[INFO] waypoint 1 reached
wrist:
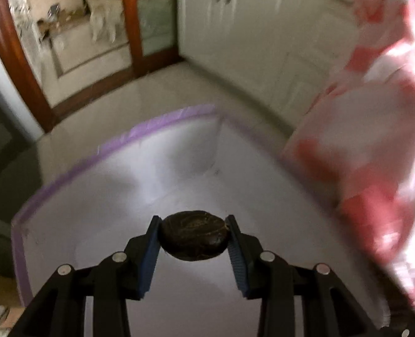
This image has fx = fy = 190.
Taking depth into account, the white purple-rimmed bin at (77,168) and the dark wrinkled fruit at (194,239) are 0.125 m apart.
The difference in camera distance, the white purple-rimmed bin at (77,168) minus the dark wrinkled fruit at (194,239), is 0.046 m.
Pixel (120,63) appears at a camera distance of 1.339 m.
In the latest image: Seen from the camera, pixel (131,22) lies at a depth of 0.935 m.
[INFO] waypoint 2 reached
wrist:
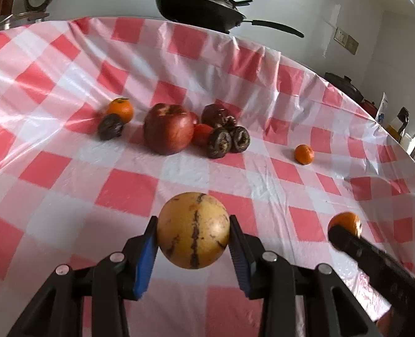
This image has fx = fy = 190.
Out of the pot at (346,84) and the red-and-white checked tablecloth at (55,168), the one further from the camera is the pot.
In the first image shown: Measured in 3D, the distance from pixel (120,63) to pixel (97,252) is 1.643 m.
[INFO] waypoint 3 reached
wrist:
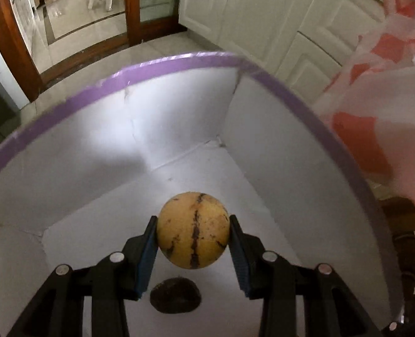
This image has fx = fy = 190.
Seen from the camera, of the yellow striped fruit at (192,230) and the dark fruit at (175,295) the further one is the dark fruit.
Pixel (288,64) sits 0.702 m from the camera.
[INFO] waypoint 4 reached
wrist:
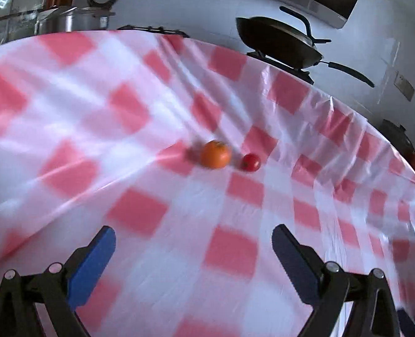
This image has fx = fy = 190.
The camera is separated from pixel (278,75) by 0.270 m.
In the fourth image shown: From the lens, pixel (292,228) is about 0.241 m away.
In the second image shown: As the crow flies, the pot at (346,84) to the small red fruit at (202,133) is 0.767 m.
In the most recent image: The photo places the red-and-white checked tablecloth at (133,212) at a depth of 0.194 m.
